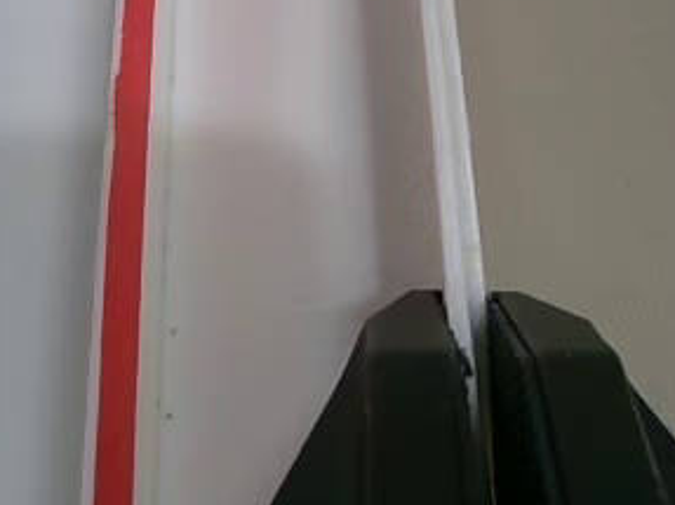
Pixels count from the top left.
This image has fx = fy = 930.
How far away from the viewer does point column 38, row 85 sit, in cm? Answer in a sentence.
The image puts point column 38, row 85 at a depth of 12.4 centimeters.

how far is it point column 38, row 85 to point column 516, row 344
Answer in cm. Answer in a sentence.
A straight line from point column 38, row 85 to point column 516, row 344 would be 7.2 centimeters long.

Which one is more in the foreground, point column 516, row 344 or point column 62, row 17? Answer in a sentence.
Of point column 516, row 344 and point column 62, row 17, nearest the camera position is point column 516, row 344.

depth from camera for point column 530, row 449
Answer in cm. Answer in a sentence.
The z-distance from the camera to point column 530, row 449 is 8.5 centimeters.

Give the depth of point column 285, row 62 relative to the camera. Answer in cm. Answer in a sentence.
The range from the camera to point column 285, row 62 is 12.4 centimeters.

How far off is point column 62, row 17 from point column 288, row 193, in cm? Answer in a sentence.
Measured point to point, point column 288, row 193 and point column 62, row 17 are 4.2 centimeters apart.

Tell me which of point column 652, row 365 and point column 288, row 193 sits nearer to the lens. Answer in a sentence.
Measured from the camera, the closer of point column 652, row 365 and point column 288, row 193 is point column 652, row 365.

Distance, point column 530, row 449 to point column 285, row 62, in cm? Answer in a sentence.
A string stretched from point column 530, row 449 to point column 285, row 62 would measure 6.4 centimeters.

